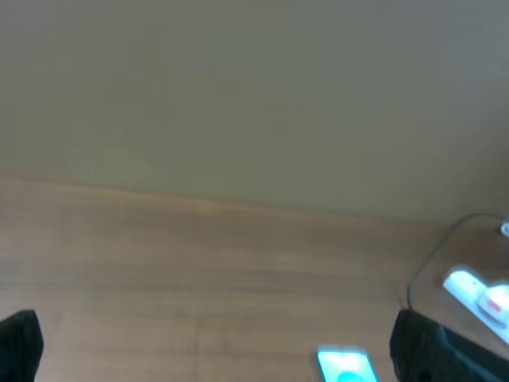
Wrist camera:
**L/R offset to the phone from the tips? (Unit: inches)**
Right: 6.0 in.

**how much up/down does the arm need to go, in the gripper's frame, to face the phone straight on
(Unit: inches)**
Down: 11.7 in.

**The phone: still ahead of the fingertips after they advance 20 in in the direction they face?**
No.

